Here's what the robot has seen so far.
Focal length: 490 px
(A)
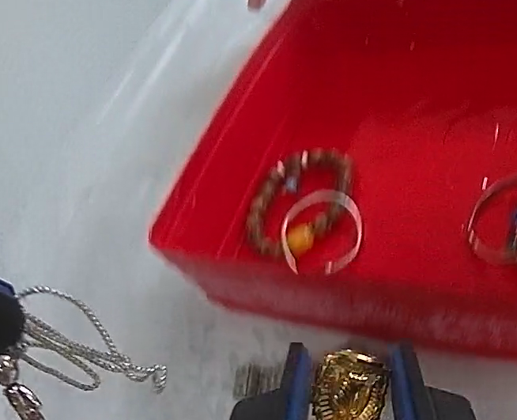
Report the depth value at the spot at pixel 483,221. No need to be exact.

approx. 227 millimetres

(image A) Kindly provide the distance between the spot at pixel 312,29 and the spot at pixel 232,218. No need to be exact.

approx. 159 millimetres

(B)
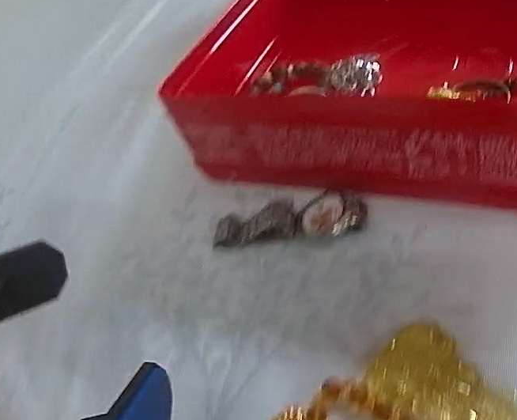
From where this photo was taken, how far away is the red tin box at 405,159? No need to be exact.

approx. 222 millimetres

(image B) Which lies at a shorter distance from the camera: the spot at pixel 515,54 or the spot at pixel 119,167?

the spot at pixel 515,54

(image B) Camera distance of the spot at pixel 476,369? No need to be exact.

approx. 174 millimetres

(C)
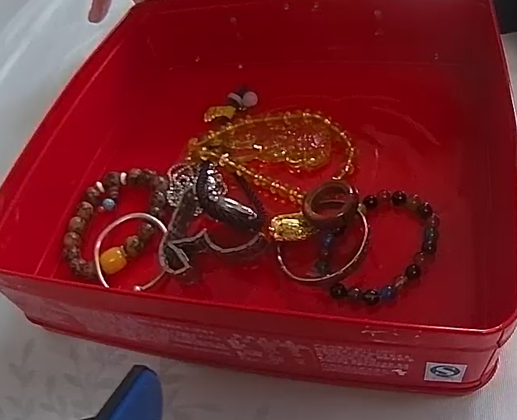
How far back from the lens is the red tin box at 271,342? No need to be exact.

approx. 173 millimetres

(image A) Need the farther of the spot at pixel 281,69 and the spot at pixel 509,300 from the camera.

the spot at pixel 281,69

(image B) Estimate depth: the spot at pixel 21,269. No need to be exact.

approx. 126 millimetres

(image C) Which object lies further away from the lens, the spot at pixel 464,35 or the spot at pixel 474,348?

the spot at pixel 464,35

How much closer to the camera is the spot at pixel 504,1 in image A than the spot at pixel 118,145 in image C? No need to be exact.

64 millimetres

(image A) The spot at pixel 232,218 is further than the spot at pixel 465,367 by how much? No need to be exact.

approx. 110 millimetres

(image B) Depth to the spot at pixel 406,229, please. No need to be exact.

approx. 232 millimetres

